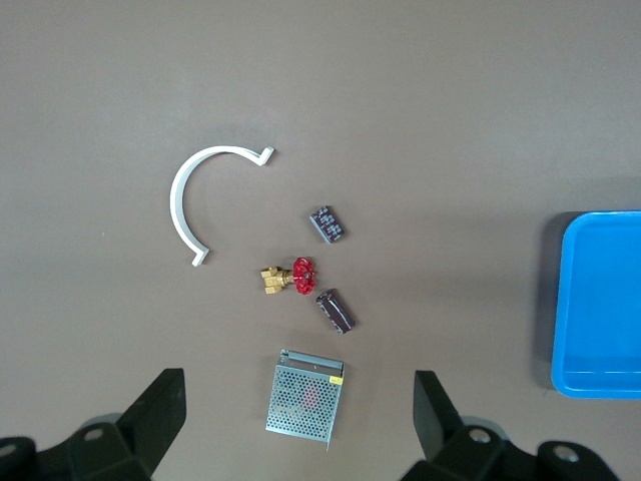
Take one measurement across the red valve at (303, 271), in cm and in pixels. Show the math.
True size ≈ 5.0 cm
Edges: (303, 258), (303, 294)
Apparent size = 294 - 258 = 36 px
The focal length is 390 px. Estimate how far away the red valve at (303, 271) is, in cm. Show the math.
Distance from the camera = focal length * true size / apparent size = 390 * 5.0 / 36 = 54.2 cm
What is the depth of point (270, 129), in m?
0.537
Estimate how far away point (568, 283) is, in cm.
51.1
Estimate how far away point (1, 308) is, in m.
0.616
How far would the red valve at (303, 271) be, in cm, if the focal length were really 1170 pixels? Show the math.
Distance from the camera = focal length * true size / apparent size = 1170 * 5.0 / 36 = 162.5 cm
